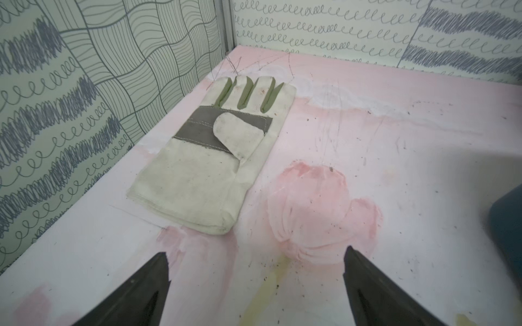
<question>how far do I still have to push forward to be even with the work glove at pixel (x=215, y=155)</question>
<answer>0.137 metres.</answer>
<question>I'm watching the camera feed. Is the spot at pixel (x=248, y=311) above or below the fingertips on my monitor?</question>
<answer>Below.</answer>
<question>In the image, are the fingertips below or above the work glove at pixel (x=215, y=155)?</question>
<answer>Below.</answer>
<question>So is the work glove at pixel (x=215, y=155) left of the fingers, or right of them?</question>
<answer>Left.</answer>
